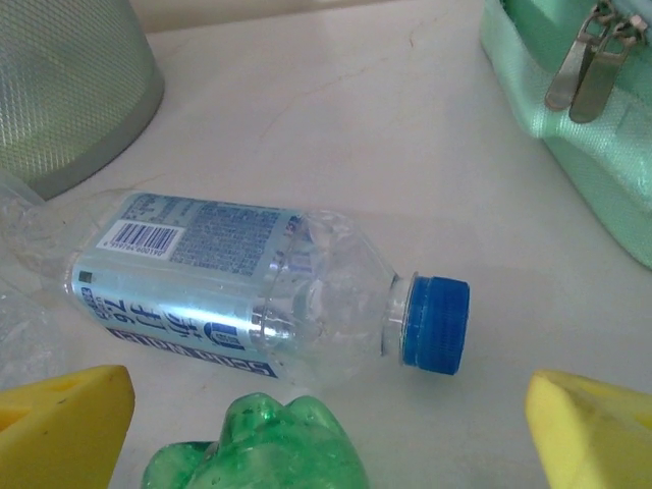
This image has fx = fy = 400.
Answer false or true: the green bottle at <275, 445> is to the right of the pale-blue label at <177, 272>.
true

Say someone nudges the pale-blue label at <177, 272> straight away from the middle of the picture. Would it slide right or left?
left

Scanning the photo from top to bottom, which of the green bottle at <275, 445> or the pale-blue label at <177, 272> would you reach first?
the pale-blue label

